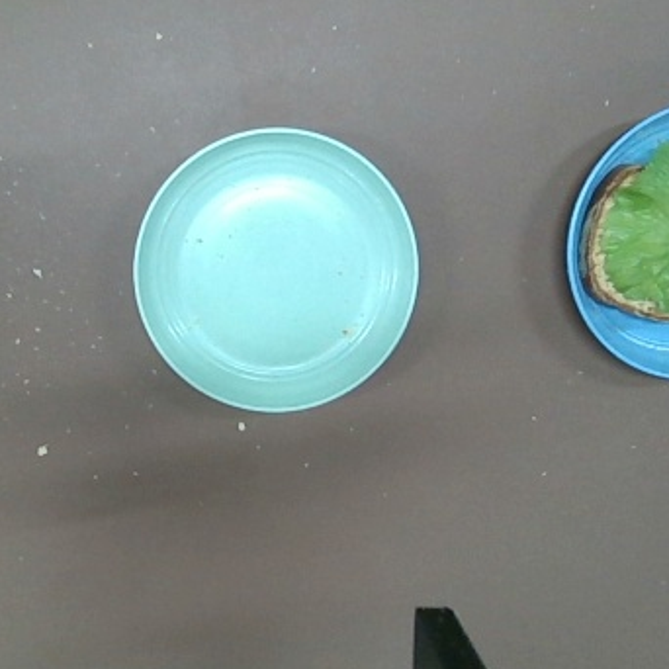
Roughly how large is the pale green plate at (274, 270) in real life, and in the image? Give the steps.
Physical size ≈ 19.9 cm
Opposite edges: (133, 269), (419, 269)
Size in pixels = 419 - 133 = 286 px
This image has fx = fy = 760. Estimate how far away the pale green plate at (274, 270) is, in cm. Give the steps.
Distance from the camera = focal length × physical size / size in pixels = 760 × 19.9 / 286 = 52.9 cm
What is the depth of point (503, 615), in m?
0.601
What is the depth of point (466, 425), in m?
0.573
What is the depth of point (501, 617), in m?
0.601
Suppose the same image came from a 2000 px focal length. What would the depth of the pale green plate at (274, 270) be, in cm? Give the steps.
Distance from the camera = focal length × physical size / size in pixels = 2000 × 19.9 / 286 = 139.2 cm
